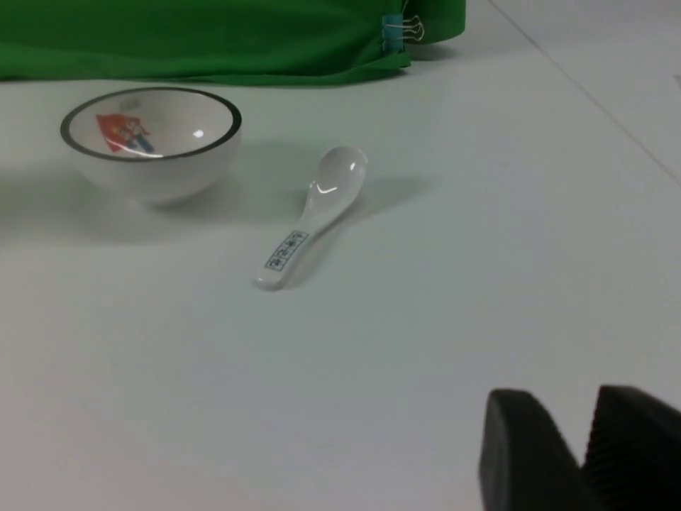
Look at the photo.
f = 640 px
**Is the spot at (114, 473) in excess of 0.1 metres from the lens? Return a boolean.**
True

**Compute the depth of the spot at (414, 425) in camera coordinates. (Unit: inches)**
Looks like 11.4 inches.

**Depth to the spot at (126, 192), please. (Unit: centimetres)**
39.5 centimetres, roughly.

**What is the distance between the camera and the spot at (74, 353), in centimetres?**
That's 32.0 centimetres.

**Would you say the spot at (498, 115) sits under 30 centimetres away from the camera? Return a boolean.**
False

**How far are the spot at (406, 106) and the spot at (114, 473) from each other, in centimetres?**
Approximately 41.7 centimetres.

